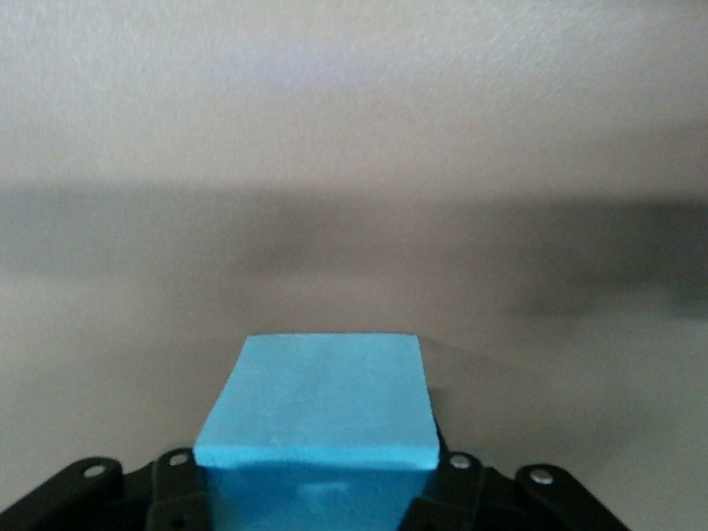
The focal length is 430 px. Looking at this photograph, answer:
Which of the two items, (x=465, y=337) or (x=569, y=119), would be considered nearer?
(x=569, y=119)

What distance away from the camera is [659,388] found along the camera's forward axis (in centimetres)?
15.7

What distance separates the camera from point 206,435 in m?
0.108

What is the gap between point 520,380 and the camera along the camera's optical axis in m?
0.158

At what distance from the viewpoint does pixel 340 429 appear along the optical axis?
110 mm

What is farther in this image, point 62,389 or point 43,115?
point 62,389

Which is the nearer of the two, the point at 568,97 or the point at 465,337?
the point at 568,97

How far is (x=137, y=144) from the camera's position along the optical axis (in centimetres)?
13.4

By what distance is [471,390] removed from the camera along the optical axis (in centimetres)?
15.9

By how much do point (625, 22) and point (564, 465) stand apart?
15.7cm

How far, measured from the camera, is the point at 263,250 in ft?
0.472

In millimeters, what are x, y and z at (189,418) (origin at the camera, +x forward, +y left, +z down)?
(164, 63, 58)

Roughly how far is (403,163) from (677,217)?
9.1cm

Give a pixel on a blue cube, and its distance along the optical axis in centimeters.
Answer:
(315, 405), 11.8 centimeters

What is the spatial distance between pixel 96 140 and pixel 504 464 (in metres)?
0.186

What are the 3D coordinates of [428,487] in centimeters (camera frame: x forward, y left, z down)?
(9.8, -1.7, 5.1)

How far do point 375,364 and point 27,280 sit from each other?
0.122 m

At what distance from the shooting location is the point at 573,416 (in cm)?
16.2
